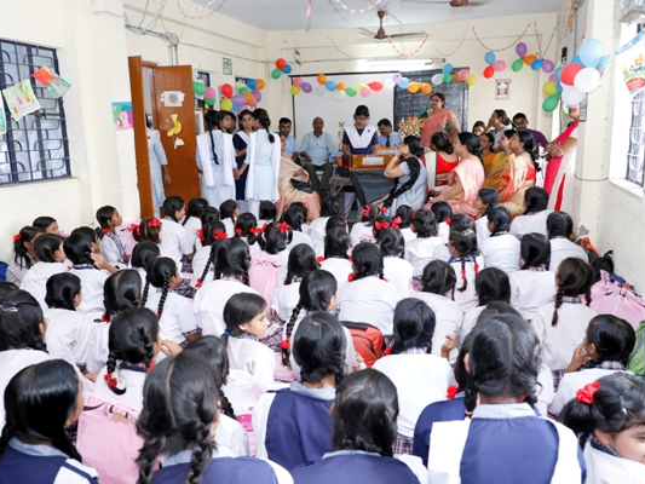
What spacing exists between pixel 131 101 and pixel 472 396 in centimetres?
486

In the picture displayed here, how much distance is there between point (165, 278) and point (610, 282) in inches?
99.0

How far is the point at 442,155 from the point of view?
5.65 metres

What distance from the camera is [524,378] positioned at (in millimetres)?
1363

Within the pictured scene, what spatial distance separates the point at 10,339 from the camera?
2158mm

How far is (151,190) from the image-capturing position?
5826 millimetres

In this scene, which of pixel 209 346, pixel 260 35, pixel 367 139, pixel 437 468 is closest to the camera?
pixel 437 468

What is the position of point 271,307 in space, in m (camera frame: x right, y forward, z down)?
(-0.28, 3.19, 0.36)

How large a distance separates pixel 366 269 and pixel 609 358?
118 cm

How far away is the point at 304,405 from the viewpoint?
167 centimetres

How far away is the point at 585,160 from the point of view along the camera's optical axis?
4342mm

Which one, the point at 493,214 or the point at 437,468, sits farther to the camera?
the point at 493,214

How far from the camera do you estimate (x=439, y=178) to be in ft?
18.8

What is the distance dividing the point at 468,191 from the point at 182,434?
429 cm

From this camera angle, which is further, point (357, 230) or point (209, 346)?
point (357, 230)

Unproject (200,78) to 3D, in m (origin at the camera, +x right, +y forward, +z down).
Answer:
(-1.61, 7.74, -2.16)

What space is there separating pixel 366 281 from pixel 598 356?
1082 millimetres

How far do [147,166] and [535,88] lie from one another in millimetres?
5921

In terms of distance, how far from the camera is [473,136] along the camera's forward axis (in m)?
5.30

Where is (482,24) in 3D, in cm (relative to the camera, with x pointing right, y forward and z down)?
(235, 865, -320)

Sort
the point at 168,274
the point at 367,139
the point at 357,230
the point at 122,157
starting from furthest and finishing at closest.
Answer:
the point at 367,139 → the point at 122,157 → the point at 357,230 → the point at 168,274

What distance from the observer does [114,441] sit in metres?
1.72

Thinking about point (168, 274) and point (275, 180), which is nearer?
point (168, 274)
